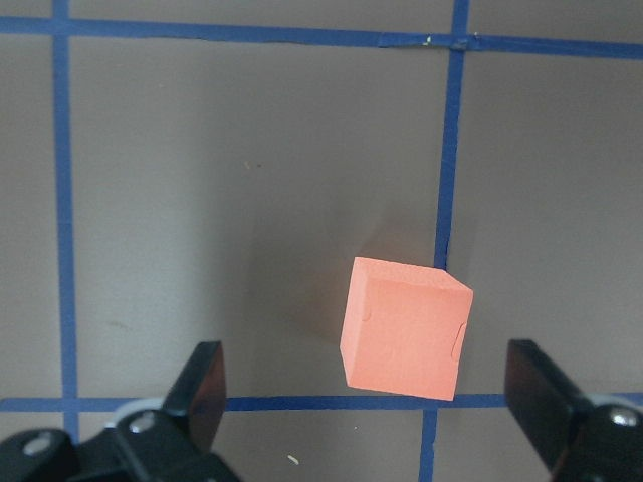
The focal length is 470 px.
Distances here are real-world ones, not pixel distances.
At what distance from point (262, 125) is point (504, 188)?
0.161m

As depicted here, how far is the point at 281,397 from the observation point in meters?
0.316

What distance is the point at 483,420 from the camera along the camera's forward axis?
1.077 feet

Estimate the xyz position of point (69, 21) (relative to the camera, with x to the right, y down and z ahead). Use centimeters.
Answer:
(-15.4, -13.0, 27.8)

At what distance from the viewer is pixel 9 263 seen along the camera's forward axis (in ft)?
0.963

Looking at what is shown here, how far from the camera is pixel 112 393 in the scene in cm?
30.8

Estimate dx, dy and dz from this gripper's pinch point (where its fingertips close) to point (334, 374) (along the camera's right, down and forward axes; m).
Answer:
(-0.009, 0.052, 0.158)

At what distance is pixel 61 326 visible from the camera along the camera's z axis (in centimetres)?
30.0

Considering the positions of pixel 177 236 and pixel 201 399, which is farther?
pixel 177 236

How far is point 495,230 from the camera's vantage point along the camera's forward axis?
0.311 m

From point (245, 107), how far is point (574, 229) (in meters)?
0.229

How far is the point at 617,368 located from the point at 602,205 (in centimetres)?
11.6

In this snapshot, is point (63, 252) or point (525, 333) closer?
point (63, 252)

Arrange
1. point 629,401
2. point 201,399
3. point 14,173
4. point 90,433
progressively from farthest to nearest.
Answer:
point 629,401
point 90,433
point 14,173
point 201,399

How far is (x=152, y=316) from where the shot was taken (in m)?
0.303

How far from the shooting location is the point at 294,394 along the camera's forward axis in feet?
1.039

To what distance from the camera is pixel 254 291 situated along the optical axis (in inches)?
12.04

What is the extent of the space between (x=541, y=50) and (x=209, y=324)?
27.6 cm

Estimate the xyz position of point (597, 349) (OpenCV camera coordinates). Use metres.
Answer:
(0.186, 0.077, 0.326)

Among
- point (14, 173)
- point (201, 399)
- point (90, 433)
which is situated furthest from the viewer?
point (90, 433)

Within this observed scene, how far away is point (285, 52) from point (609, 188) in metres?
0.229

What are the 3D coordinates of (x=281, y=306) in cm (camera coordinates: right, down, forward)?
(-3.1, 4.4, 30.8)

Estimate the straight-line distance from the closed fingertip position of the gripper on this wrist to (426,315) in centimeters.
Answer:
10.2

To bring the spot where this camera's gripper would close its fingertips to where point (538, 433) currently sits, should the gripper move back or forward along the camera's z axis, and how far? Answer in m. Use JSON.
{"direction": "back", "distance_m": 0.038}

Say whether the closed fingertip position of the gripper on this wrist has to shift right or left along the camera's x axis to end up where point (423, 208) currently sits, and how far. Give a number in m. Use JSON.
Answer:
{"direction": "right", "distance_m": 0.049}

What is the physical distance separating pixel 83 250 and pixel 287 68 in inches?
6.73

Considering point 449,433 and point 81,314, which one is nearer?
point 81,314
